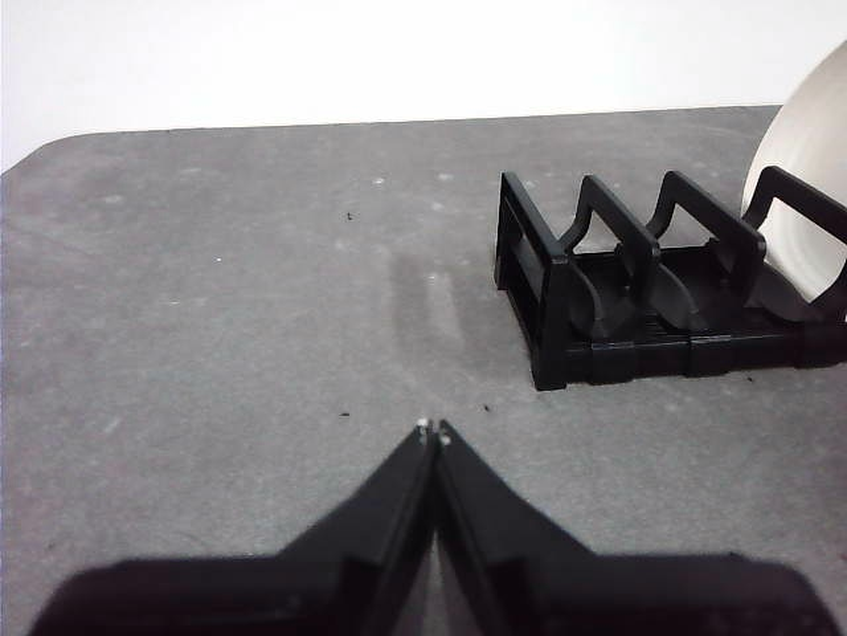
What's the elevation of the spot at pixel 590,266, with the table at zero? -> approx. 1.8 centimeters
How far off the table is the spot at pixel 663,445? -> approx. 0.0 centimeters
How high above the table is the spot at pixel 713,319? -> approx. 2.6 centimeters
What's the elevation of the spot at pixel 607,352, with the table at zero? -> approx. 1.9 centimeters
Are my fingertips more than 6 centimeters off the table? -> yes
